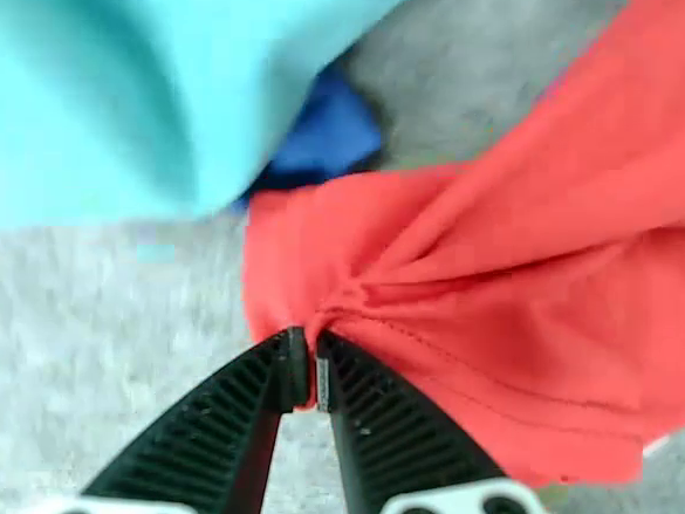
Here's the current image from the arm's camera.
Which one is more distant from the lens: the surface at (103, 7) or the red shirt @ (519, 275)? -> The red shirt @ (519, 275).
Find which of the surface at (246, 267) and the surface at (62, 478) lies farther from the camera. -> The surface at (62, 478).
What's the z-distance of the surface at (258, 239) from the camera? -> 148 mm.
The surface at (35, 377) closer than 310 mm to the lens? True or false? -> True.
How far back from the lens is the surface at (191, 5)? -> 87 mm.
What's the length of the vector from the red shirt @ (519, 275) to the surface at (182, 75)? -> 104 mm.
